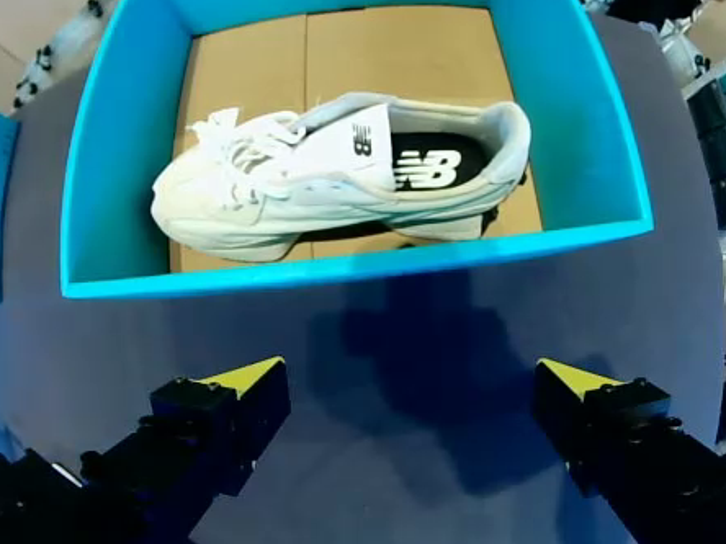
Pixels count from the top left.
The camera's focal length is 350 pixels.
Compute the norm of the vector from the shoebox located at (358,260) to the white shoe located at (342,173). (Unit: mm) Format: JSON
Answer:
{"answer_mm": 49}
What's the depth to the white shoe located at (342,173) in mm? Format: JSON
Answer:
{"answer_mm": 172}
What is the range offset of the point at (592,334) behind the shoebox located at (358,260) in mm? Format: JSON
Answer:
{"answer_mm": 130}
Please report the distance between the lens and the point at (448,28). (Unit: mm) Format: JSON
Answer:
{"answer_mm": 294}
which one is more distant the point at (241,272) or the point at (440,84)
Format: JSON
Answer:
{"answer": "point at (440,84)"}
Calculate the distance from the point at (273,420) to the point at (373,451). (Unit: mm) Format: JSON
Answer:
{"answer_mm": 225}
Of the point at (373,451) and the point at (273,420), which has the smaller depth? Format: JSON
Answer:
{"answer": "point at (273,420)"}
